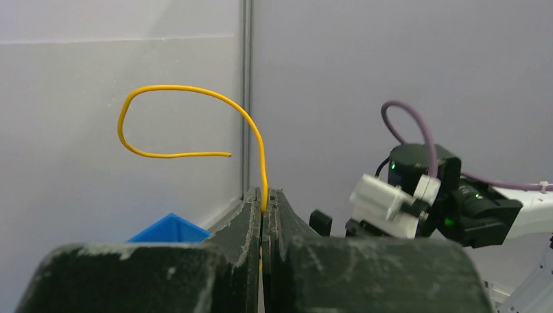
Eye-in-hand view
Operator: Which has the larger distance to the camera, the spot at [432, 213] or the spot at [234, 132]?
Robot: The spot at [234, 132]
Operator: Which is further into the scene, the spot at [171, 12] or the spot at [254, 118]?
Robot: The spot at [254, 118]
Operator: The spot at [143, 48] — depth? (Unit: inches)
Robot: About 25.1in
